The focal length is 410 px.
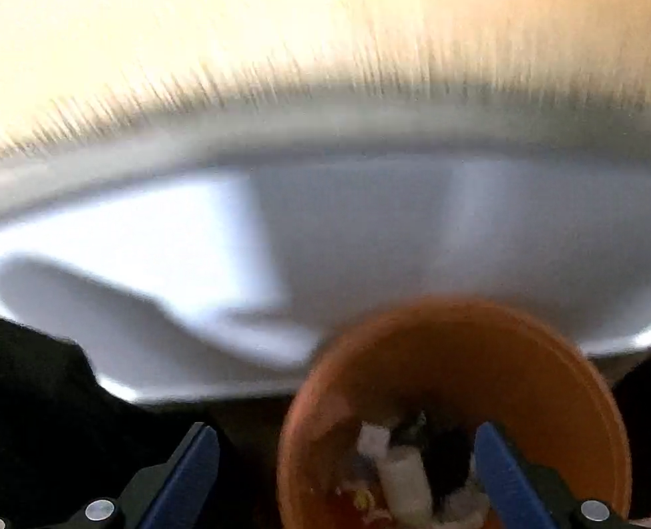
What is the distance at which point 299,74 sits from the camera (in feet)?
0.284

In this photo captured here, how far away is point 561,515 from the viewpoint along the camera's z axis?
2.25 inches

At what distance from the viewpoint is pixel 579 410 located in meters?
0.244

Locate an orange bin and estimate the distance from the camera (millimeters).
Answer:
[567,425], 261 millimeters

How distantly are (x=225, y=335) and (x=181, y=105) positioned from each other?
0.701ft

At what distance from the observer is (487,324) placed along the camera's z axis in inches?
10.38

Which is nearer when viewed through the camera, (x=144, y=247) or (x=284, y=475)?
(x=144, y=247)

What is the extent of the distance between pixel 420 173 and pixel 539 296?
0.556 ft

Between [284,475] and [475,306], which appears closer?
[284,475]

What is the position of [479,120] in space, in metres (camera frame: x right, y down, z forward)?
(0.043, -0.042, 0.107)

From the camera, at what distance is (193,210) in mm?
164

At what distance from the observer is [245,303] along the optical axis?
242 millimetres

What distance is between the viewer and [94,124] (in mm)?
89

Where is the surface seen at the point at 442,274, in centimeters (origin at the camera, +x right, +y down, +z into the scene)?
(6.7, 0.5, 23.0)

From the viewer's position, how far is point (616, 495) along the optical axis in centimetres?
20.3

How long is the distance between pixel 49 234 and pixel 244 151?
0.113 meters

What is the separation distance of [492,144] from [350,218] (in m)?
0.075

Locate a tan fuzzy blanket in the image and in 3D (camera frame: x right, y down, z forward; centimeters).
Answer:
[313, 45], at (-0.3, -4.7, 7.9)

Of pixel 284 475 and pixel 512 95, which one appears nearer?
pixel 512 95
